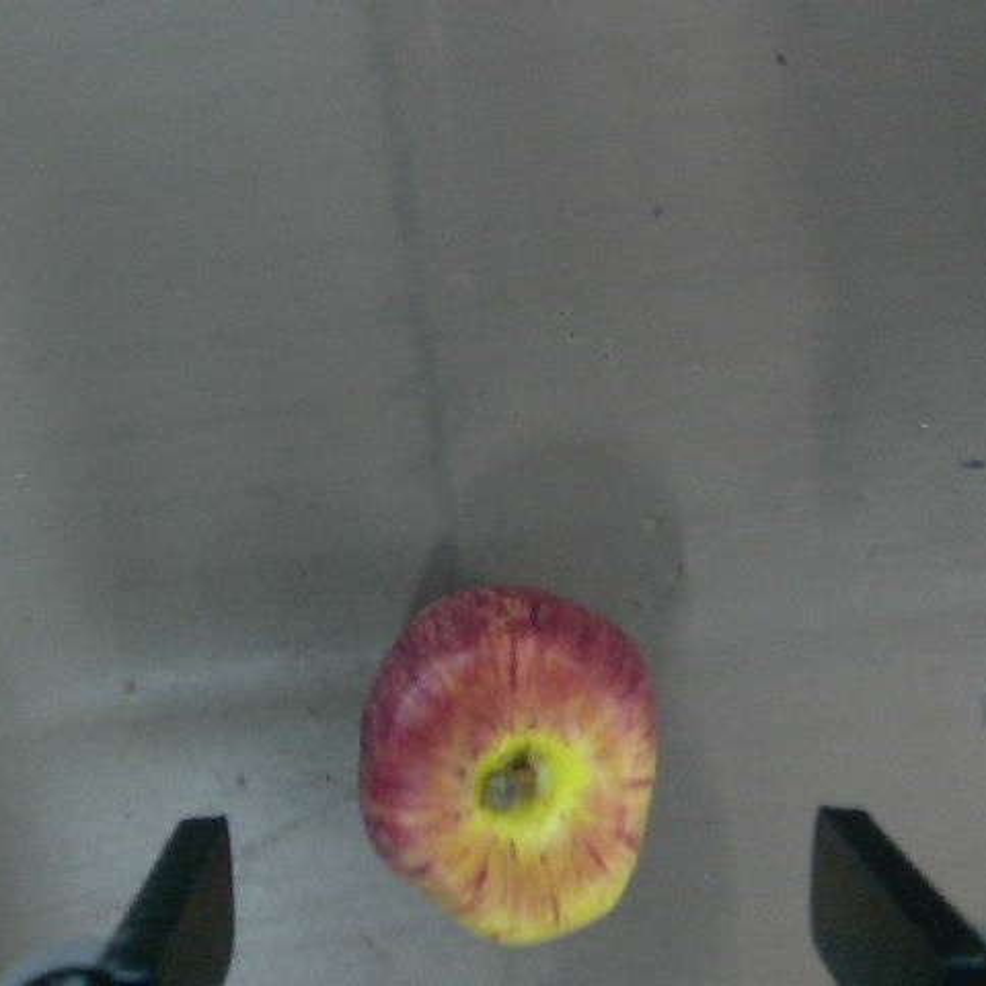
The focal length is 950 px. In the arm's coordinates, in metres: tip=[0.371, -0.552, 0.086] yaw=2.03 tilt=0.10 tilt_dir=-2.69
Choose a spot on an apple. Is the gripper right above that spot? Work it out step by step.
Apple: pixel (508, 728)
Going straight down, the gripper lands at: (509, 799)
Gap right in the image ~ 0.001 m
Gap up in the image ~ 0.013 m
Image right, in the arm's axes = (cos(yaw), sin(yaw)) = (cos(2.03), sin(2.03)) = (-0.443, 0.896)
Image up, in the arm's axes = (-sin(yaw), cos(yaw)) = (-0.896, -0.443)
Move = gap right * image right + gap up * image up = 0.001 * (-0.443, 0.896) + 0.013 * (-0.896, -0.443) = (-0.012, -0.005) m
New position = tip + move = (0.371, -0.552) + (-0.012, -0.005) = (0.359, -0.557) m
Length of the move = sqrt((-0.012)**2 + (-0.005)**2) = 0.013 m
Lined up (within 0.02 m)? 0.013 < 0.02, so yes
